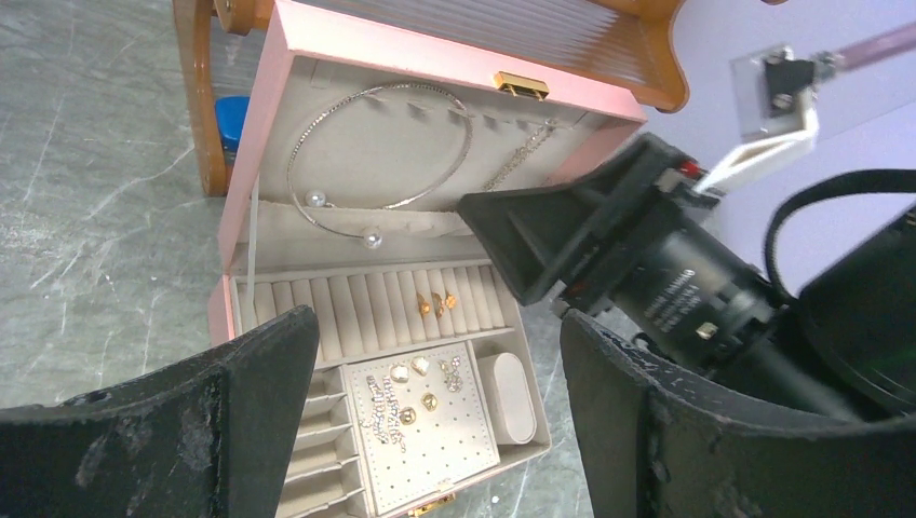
[INFO] forward gap from the jaw tips along the gripper's pointing direction to the pearl near (315, 199): 4.7 inches
[INFO] fingertips to the pink jewelry box near (386, 142) along approach axis: 5.3 inches
[INFO] end effector to the gold clasp near (526, 86) axial: 5.1 inches
[INFO] the gold clasp near (526, 86) side relative to gripper (left/right): right
[INFO] sideways alignment to the pink jewelry box near (386, 142): left by 1.4 inches
